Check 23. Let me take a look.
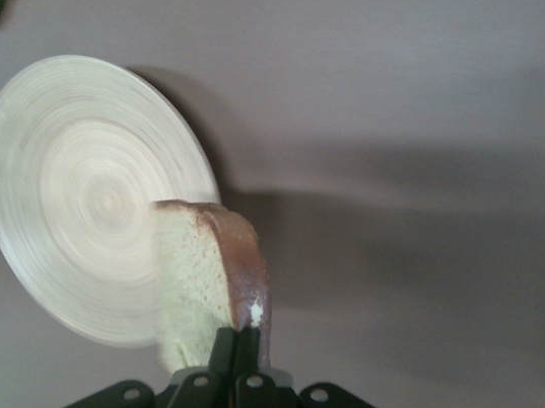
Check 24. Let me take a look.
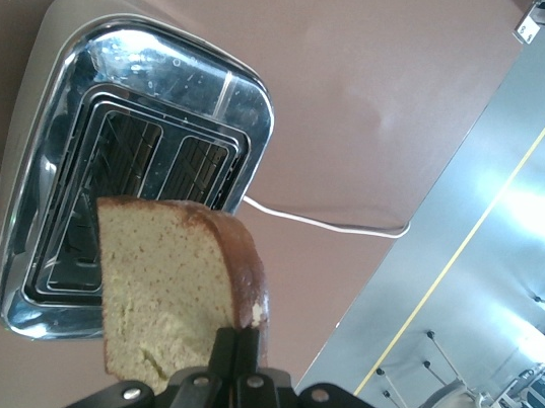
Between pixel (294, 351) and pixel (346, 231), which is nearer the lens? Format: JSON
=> {"value": "pixel (346, 231)"}
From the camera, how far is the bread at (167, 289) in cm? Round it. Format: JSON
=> {"value_cm": 18}
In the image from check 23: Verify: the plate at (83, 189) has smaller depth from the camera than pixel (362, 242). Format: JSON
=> {"value": false}
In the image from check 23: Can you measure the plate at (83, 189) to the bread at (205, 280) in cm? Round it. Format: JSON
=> {"value_cm": 32}
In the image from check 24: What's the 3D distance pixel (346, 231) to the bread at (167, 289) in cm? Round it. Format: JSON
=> {"value_cm": 55}
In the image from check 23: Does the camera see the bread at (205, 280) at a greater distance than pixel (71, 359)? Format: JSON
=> {"value": false}
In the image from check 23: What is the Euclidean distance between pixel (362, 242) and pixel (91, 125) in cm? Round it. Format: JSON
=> {"value_cm": 29}
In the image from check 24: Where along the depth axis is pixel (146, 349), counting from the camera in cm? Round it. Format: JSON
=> {"value_cm": 19}
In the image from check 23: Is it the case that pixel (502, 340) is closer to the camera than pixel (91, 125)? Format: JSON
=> {"value": true}
